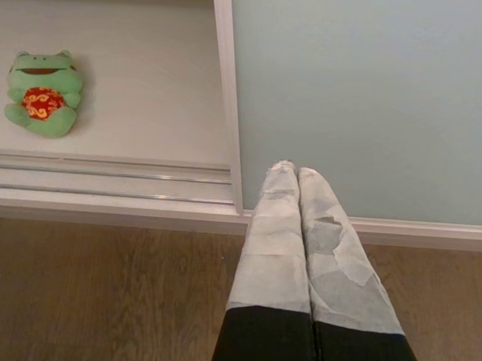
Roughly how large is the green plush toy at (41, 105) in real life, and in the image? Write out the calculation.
Actual size: about 15.3 cm
Edge pixels: (39, 134), (47, 54)
Apparent size = sqrt((47 - 39)^2 + (134 - 54)^2) = 80 px
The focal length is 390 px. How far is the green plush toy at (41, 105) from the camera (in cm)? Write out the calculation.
Depth = focal length * actual size / apparent size = 390 * 15.3 / 80 = 74.6 cm
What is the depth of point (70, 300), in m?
0.68
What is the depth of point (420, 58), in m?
0.36
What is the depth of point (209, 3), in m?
0.89
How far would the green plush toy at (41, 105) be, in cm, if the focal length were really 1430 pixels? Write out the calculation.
Depth = focal length * actual size / apparent size = 1430 * 15.3 / 80 = 273.5 cm
